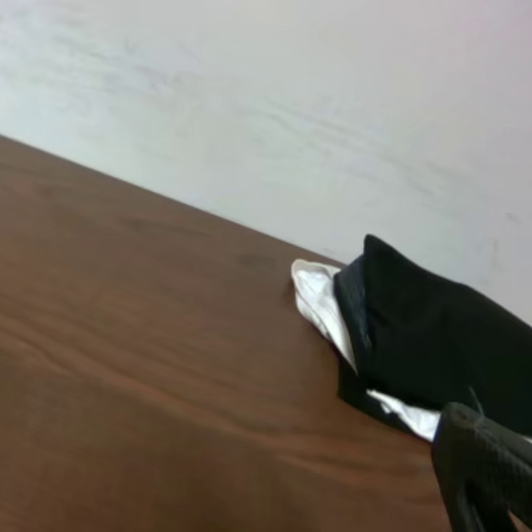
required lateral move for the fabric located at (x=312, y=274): right
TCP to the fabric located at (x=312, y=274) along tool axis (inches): 15
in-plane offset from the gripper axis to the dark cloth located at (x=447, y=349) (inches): right by 8, then down by 6
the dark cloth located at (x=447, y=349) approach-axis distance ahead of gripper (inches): 10
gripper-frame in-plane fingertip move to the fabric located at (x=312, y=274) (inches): right by 5, then down by 6
